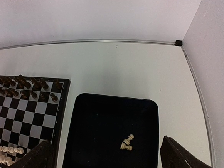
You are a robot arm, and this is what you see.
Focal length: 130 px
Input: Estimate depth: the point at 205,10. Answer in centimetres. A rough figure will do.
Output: Roughly 31 centimetres.
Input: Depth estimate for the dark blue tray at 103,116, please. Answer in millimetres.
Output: Approximately 321 millimetres.
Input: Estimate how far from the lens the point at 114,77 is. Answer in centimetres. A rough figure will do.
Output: Its depth is about 38 centimetres.
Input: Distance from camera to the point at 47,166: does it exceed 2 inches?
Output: yep
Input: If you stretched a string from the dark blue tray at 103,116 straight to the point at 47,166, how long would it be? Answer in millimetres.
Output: roughly 245 millimetres
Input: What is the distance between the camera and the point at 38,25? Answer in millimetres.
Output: About 410 millimetres.
